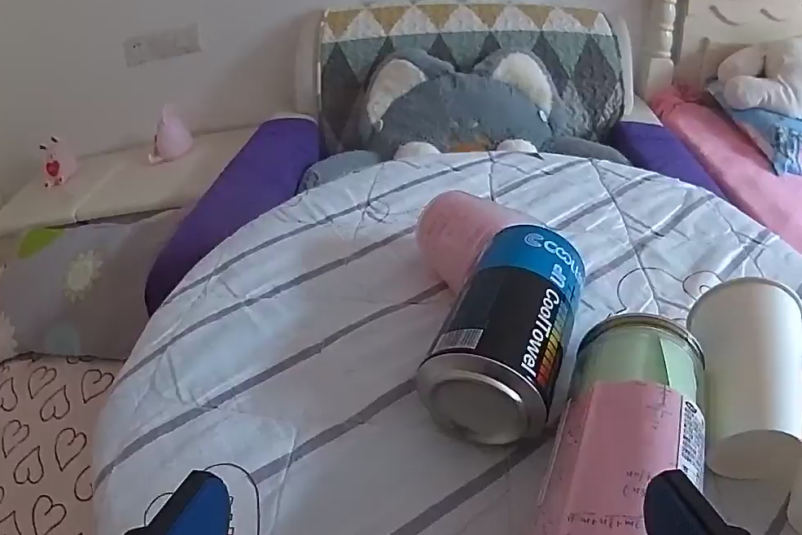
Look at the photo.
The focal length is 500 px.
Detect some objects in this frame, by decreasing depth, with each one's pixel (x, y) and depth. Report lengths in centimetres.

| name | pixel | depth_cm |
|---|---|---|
| pink pig figurine | [59, 164] | 116.3 |
| pink pig figurine | [172, 140] | 113.4 |
| gray plush toy | [415, 103] | 90.6 |
| pink cylinder | [453, 229] | 30.9 |
| black blue can | [490, 374] | 21.6 |

